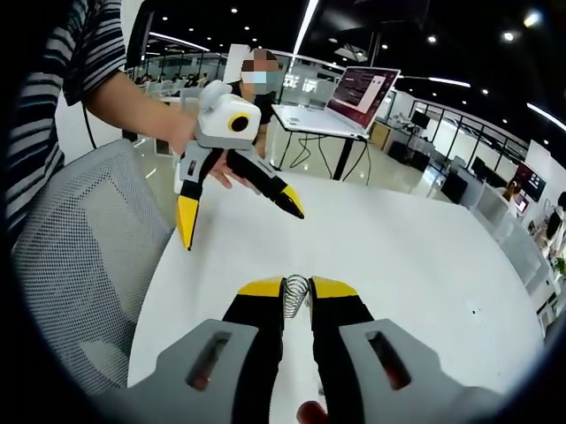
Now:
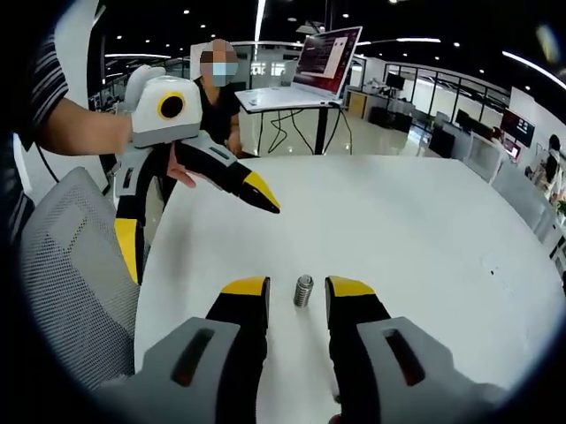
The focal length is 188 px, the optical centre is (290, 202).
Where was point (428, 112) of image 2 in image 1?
[446, 155]
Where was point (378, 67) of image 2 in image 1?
[407, 102]
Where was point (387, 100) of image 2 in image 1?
[409, 136]
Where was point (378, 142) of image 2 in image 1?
[393, 177]
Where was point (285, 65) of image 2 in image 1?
[317, 83]
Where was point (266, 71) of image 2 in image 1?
[298, 85]
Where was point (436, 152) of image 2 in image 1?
[446, 195]
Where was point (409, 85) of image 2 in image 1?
[433, 125]
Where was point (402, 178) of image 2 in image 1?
[409, 216]
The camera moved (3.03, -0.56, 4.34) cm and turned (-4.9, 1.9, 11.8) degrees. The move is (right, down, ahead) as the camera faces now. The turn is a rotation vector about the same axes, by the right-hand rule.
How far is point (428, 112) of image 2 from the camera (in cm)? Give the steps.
In image 1: (446, 155)
Lens distortion: too large to triangulate
Estimated depth ≈ 366.5 cm
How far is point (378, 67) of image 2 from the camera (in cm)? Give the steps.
In image 1: (407, 102)
Lens distortion: too large to triangulate
Estimated depth ≈ 407.7 cm
